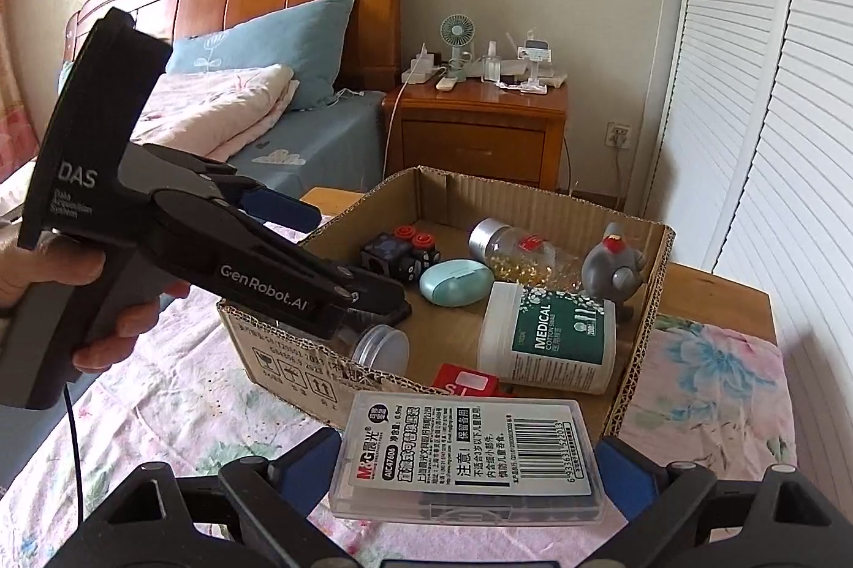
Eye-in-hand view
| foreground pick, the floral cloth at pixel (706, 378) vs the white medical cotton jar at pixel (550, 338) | the white medical cotton jar |
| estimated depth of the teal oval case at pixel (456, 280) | 35 cm |
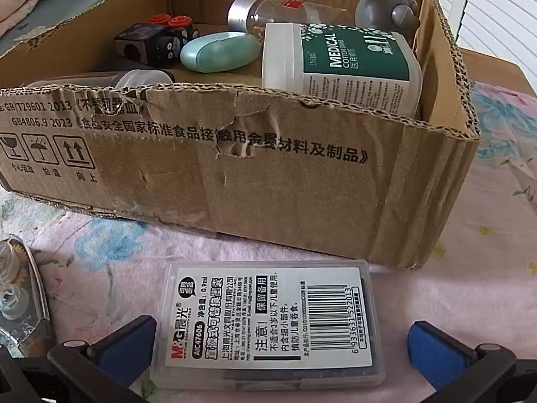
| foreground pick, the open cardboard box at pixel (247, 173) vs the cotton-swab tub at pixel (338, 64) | the open cardboard box |
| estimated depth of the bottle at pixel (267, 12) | 25 cm |
